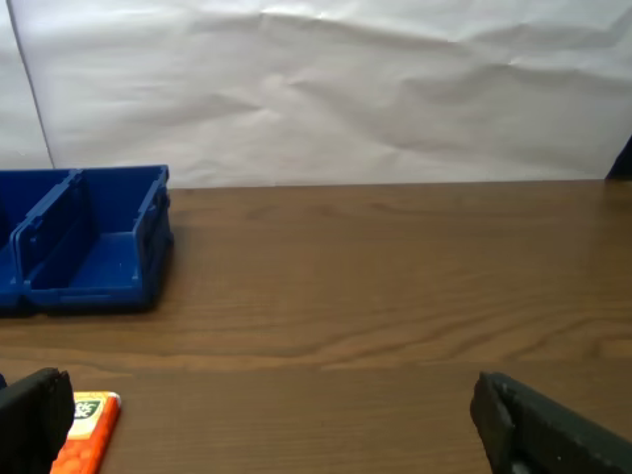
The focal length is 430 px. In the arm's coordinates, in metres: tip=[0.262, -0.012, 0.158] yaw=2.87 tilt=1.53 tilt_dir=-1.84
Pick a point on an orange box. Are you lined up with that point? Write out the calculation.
Orange box: pixel (92, 415)
Where the gripper would land if lowered straight down: below the image
Gap right in the image ≈ -0.121 m
Gap up in the image ≈ 0.103 m
Image right, in the arm's axes = (cos(yaw), sin(yaw)) = (cos(2.87), sin(2.87)) = (-0.963, 0.268)
Image up, in the arm's axes = (-sin(yaw), cos(yaw)) = (-0.268, -0.963)
Move = gap right * image right + gap up * image up = -0.121 * (-0.963, 0.268) + 0.103 * (-0.268, -0.963) = (0.089, -0.132) m
Goal = tip + move = (0.262, -0.012) + (0.089, -0.132) = (0.351, -0.144) m
Distance to move = sqrt(0.089^2 + (-0.132)^2) = 0.159 m
Lined up (within 0.02 m)? 0.159 >= 0.02, so no
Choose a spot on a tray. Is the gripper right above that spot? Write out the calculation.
Tray: pixel (17, 237)
Where the gripper would land if lowered straight down: below the image
Gap right in the image ≈ -0.211 m
Gap up in the image ≈ 0.217 m
Image right, in the arm's axes = (cos(yaw), sin(yaw)) = (cos(2.87), sin(2.87)) = (-0.963, 0.268)
Image up, in the arm's axes = (-sin(yaw), cos(yaw)) = (-0.268, -0.963)
Move = gap right * image right + gap up * image up = -0.211 * (-0.963, 0.268) + 0.217 * (-0.268, -0.963) = (0.145, -0.266) m
Goal = tip + move = (0.262, -0.012) + (0.145, -0.266) = (0.407, -0.278) m
Distance to move = sqrt(0.145^2 + (-0.266)^2) = 0.303 m
Lined up (within 0.02 m)? 0.303 >= 0.02, so no
